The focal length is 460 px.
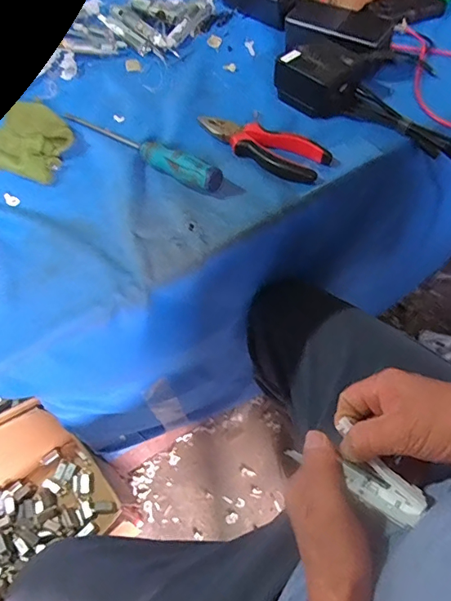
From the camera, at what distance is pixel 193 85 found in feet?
1.976

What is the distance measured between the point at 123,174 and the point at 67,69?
0.775 ft

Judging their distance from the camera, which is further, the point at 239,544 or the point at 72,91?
the point at 72,91

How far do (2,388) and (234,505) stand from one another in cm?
63.2

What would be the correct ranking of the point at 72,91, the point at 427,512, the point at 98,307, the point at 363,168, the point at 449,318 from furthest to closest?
the point at 449,318 → the point at 72,91 → the point at 363,168 → the point at 98,307 → the point at 427,512

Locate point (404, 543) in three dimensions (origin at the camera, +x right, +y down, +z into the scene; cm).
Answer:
(11.8, 16.0, 30.3)

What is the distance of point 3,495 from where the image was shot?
91.0cm

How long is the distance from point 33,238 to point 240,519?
27.05 inches

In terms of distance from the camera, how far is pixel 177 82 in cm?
60.6

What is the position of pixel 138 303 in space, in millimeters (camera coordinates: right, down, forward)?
(-80, 3, 422)

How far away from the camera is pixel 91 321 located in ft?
1.359

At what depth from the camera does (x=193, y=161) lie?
1.528ft

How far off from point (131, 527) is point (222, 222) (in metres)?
0.561

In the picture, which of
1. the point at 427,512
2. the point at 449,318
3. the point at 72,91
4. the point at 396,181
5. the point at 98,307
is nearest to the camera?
the point at 427,512

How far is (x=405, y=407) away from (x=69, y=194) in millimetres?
393

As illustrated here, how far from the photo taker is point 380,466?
1.073 feet

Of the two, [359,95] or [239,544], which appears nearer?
[239,544]

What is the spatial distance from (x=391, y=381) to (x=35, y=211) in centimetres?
38.7

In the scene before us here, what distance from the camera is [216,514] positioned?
2.964 ft

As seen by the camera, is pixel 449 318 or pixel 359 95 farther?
pixel 449 318

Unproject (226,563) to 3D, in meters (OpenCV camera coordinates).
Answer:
(0.001, 0.236, 0.414)

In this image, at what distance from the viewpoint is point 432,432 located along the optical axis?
0.982 ft

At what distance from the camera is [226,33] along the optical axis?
0.665 meters
